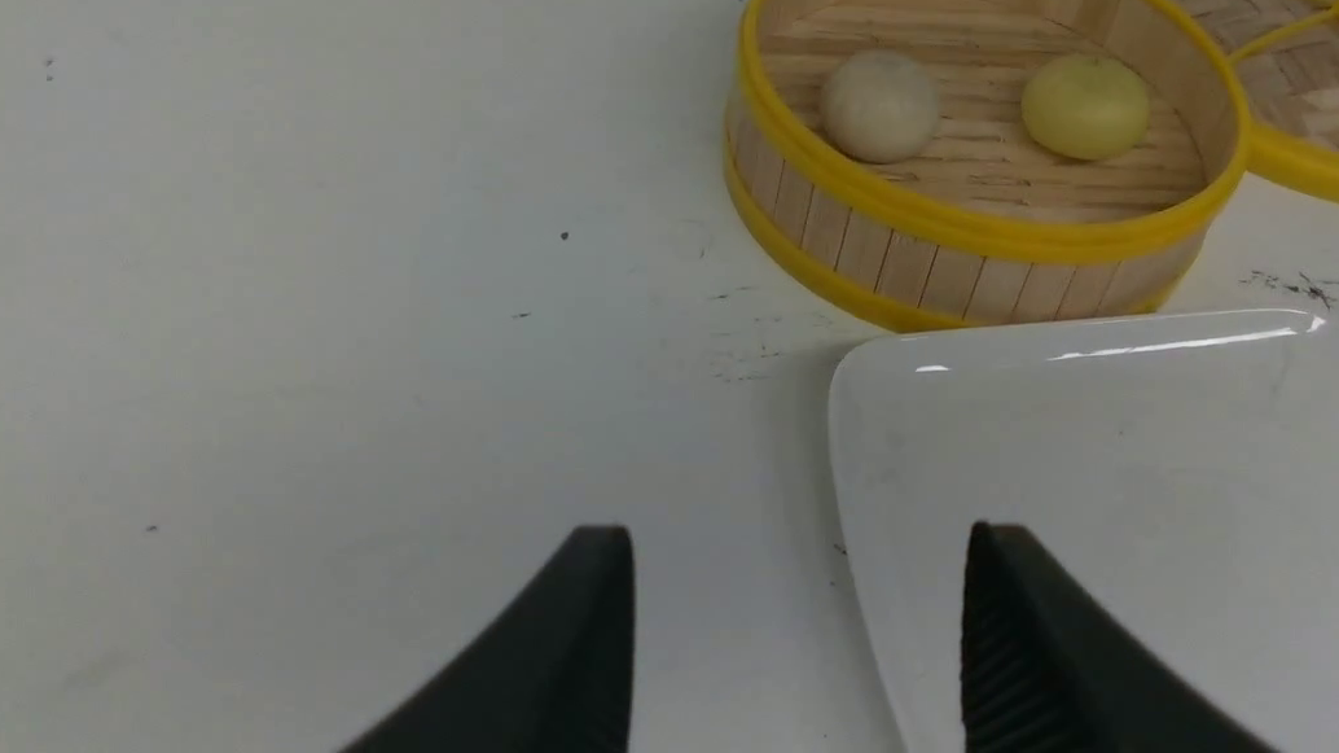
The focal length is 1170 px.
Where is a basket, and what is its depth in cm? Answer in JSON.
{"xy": [960, 266], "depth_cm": 45.1}
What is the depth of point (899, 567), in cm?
40.0
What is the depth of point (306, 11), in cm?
57.2
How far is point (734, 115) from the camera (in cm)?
50.4
